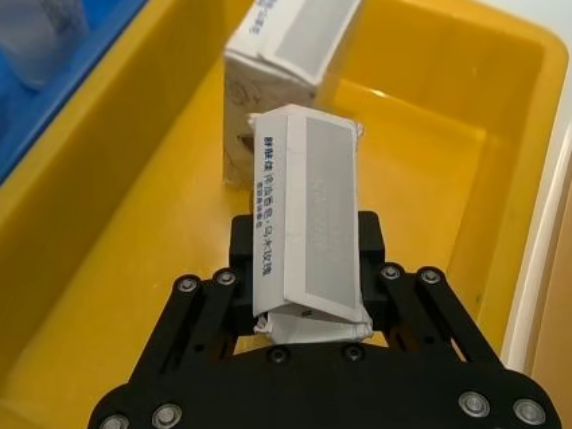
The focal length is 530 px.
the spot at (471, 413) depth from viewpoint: 4.3 inches
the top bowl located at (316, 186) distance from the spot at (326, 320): no top bowl in view
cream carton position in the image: (307, 210)
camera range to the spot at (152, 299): 9.4 inches
